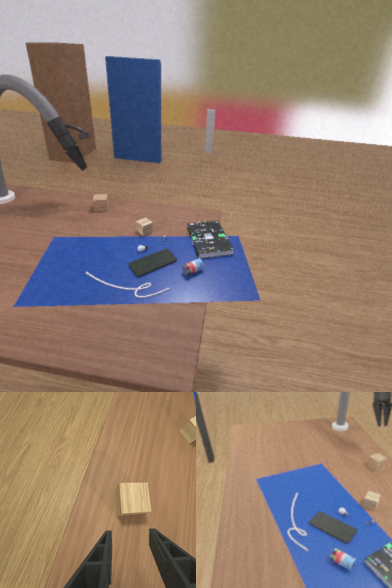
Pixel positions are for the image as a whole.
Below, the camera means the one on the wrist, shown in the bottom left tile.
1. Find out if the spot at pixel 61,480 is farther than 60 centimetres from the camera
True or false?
true
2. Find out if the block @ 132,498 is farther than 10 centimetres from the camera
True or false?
true
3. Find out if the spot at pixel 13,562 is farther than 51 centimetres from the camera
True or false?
true
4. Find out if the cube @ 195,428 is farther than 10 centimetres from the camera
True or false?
true
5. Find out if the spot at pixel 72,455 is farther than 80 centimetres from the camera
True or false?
true
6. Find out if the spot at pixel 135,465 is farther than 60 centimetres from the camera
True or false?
false
